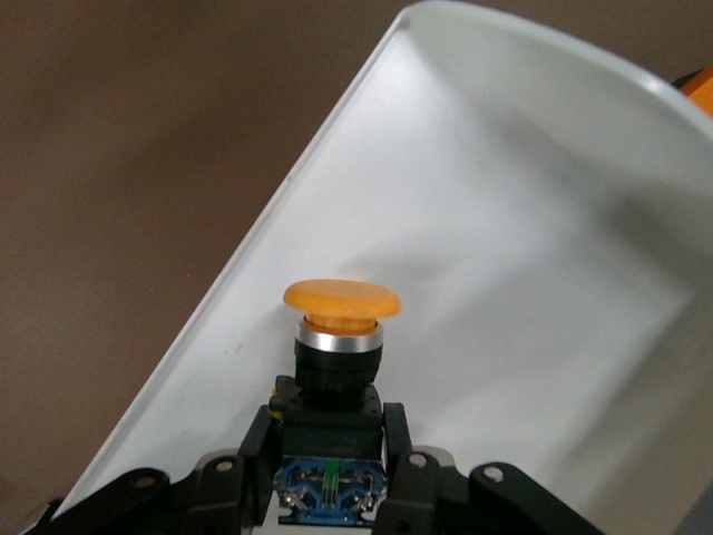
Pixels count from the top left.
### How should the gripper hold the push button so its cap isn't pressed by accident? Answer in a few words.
By its body, below the cap

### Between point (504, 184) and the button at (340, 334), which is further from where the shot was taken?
point (504, 184)

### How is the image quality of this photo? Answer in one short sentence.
The photo is a little soft and grainy, but the main objects are clear.

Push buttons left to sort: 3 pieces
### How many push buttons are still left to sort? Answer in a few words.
3 pieces

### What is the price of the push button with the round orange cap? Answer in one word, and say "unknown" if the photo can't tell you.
Unknown

